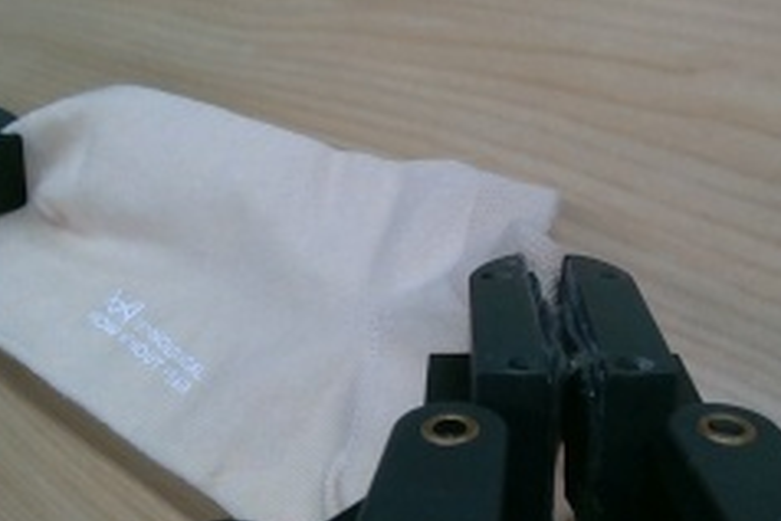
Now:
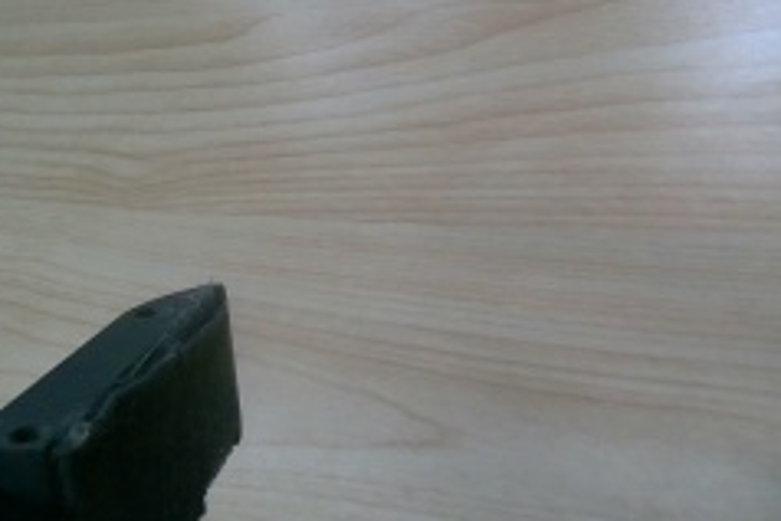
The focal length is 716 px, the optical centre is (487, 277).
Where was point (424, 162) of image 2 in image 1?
out of view
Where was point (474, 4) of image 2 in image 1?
out of view
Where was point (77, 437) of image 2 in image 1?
on the gripper
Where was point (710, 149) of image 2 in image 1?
out of view
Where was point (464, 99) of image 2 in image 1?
out of view
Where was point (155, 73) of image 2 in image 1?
out of view
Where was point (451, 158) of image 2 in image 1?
out of view
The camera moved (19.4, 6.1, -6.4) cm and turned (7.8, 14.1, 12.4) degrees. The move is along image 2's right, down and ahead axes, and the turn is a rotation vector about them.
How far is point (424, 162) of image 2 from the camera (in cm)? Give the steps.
Same point in image 1: out of view, so can't triangulate
Depth ~ 17.3 cm
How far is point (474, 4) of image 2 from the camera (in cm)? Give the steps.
Same point in image 1: out of view, so can't triangulate
Depth ~ 21.2 cm
